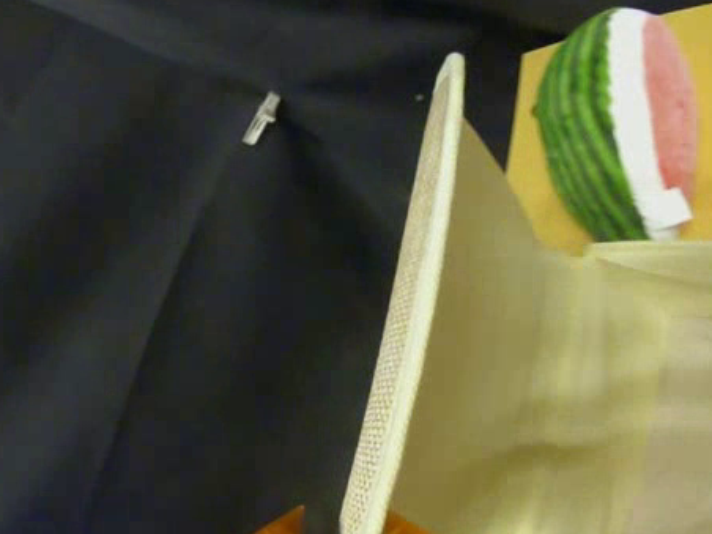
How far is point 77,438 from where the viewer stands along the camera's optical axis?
700 mm

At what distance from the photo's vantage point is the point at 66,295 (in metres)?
0.732

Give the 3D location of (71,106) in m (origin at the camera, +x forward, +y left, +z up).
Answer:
(0.764, 0.489, 0.330)

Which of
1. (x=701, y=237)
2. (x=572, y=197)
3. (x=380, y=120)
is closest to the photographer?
(x=701, y=237)

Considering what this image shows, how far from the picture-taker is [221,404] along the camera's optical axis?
85.5cm

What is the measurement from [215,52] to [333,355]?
72.3 cm

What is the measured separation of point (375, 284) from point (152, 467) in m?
0.611

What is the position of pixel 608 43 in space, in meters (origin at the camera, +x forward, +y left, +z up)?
(0.415, -0.243, 0.253)

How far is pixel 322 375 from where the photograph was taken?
98.2cm

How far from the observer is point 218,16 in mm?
815

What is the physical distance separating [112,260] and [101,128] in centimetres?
27.0

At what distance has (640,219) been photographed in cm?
38.8

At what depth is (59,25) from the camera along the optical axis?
2.459 ft

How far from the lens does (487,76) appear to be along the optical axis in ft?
2.837

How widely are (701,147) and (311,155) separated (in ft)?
2.488

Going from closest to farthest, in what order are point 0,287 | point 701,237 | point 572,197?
point 701,237
point 572,197
point 0,287

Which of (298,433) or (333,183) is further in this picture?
(333,183)

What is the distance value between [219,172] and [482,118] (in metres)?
0.531

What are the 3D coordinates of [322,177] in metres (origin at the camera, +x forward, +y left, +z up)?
(1.050, 0.069, 0.213)

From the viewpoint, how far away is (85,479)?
2.272ft

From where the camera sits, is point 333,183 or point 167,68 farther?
point 333,183

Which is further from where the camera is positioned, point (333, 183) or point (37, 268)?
point (333, 183)

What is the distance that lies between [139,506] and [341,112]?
0.941m
